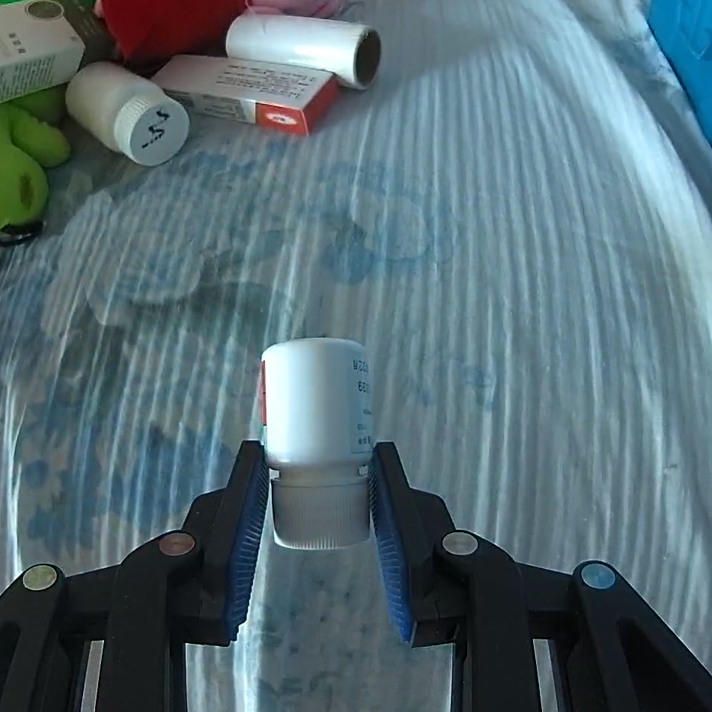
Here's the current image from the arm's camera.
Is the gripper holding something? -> Yes, it is holding a white bottle.
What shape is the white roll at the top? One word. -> Cylindrical
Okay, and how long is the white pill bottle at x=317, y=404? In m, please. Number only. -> 0.053
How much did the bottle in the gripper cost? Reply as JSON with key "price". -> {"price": "can't tell from the photo"}
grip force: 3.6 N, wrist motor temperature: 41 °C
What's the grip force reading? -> It reads 3.6 N.
